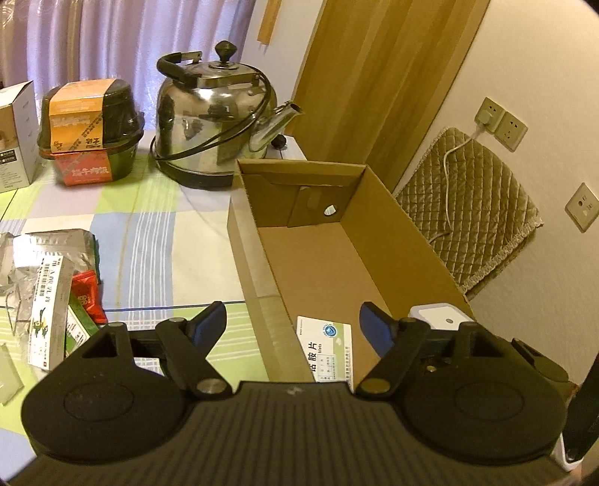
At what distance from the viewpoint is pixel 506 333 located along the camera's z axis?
59.4cm

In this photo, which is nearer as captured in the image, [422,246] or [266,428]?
[266,428]

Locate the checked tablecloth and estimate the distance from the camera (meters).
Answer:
(157,232), 0.385 meters

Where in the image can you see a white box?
[14,138]

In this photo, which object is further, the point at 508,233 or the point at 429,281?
the point at 508,233

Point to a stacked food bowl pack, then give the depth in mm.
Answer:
(91, 131), 320 mm

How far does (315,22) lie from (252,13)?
0.751 meters

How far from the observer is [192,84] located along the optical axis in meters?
0.315

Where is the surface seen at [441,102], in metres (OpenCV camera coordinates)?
(0.477, -0.445, 0.738)

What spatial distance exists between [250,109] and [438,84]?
0.646 m

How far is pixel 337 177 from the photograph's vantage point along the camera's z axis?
1.365 ft

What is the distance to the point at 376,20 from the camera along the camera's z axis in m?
0.495

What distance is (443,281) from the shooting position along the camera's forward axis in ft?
0.994

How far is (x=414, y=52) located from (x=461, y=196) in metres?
0.421

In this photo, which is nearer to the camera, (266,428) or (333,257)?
(266,428)

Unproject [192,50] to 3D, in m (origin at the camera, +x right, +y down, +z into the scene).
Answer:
(-0.498, -0.917, 1.063)

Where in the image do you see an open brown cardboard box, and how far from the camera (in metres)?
(378, 239), 0.416 metres

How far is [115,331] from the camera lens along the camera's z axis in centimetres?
7.9

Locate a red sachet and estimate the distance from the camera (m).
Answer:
(87, 295), 0.269 m

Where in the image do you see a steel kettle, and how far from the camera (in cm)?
[213,119], 39.4 cm

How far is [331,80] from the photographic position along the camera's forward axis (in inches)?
23.91

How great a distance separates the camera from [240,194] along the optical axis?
0.322m

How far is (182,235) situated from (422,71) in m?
0.757
